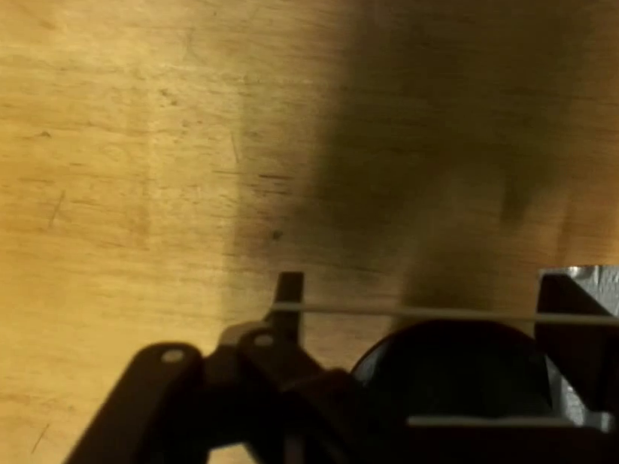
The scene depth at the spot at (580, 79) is twenty centimetres.
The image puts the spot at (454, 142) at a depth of twenty-one centimetres.
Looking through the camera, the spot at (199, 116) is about twenty-two centimetres away.
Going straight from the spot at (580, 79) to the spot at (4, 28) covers twenty-two centimetres.
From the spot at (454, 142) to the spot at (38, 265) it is eighteen centimetres.
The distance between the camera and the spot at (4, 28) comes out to twenty-two centimetres.
